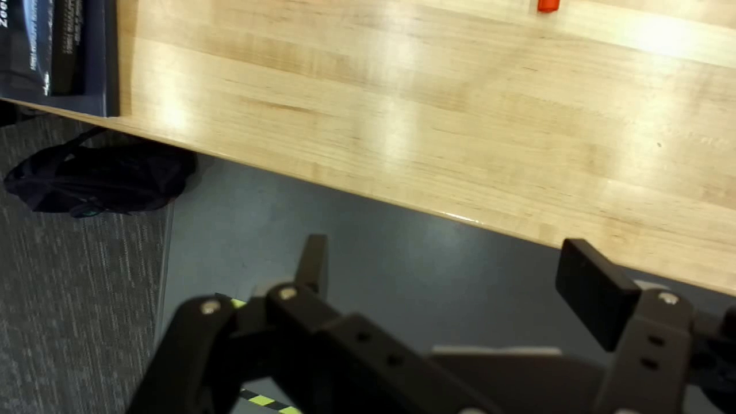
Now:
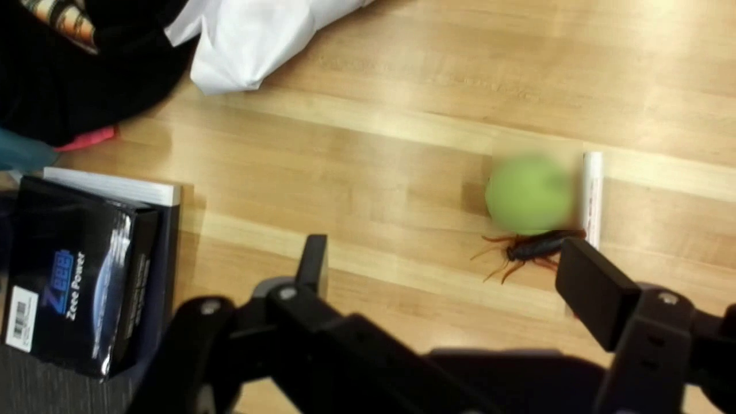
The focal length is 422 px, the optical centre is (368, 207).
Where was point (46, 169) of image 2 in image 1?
out of view
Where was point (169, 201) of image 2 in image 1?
out of view
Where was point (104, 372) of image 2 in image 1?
[43, 91]
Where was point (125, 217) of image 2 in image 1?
out of view
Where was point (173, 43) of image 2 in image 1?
out of view
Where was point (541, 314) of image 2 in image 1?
[498, 19]
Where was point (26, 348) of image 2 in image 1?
out of view
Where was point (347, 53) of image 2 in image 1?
out of view
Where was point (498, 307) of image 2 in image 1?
[453, 14]
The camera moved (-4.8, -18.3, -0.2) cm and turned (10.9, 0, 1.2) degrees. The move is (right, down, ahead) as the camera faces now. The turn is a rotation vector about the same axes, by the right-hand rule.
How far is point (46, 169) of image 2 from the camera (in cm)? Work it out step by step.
Match in image 1: out of view, so can't triangulate
Depth ≈ 44.0 cm
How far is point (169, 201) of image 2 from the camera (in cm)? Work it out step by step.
Match in image 1: out of view, so can't triangulate
Depth ≈ 41.4 cm
